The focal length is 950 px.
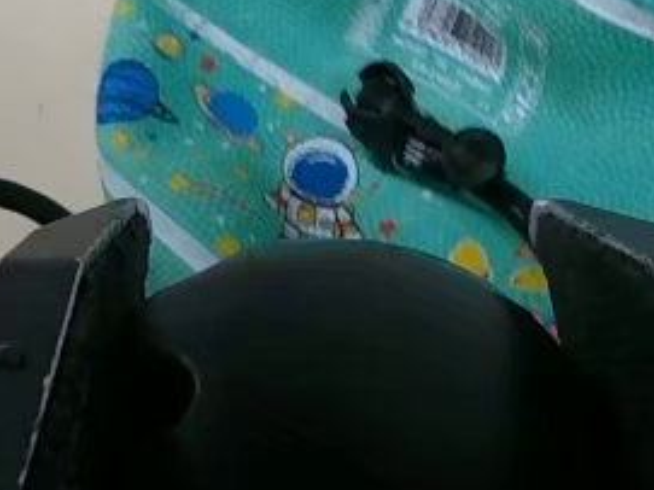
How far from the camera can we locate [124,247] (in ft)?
0.283

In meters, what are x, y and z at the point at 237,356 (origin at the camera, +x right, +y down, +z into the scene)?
(-0.007, 0.009, 0.078)

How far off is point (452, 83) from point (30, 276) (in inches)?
6.52

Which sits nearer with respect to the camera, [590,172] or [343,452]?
[343,452]

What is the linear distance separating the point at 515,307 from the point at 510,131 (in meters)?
0.133

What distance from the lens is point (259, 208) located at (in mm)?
234

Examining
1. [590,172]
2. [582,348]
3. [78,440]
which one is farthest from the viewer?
[590,172]

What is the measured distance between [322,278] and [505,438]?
0.021m

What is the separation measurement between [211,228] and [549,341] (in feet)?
0.490

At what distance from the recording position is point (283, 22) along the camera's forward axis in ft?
0.781

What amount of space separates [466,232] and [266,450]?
156 millimetres

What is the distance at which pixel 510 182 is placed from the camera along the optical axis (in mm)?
216

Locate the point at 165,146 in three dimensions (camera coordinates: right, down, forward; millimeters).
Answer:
(-41, -25, 236)

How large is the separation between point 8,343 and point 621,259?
0.049 metres

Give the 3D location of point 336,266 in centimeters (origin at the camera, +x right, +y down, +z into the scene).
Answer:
(0.1, 0.2, 8.8)

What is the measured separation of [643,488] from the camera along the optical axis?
7.6cm

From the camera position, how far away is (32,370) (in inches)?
2.52

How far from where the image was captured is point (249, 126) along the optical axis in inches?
9.53

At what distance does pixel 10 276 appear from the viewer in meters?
0.073

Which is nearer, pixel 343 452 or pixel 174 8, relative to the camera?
pixel 343 452

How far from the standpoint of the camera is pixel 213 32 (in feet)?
0.789

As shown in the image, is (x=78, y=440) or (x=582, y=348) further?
(x=582, y=348)

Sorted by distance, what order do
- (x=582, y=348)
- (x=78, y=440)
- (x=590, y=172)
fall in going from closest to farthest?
(x=78, y=440) → (x=582, y=348) → (x=590, y=172)
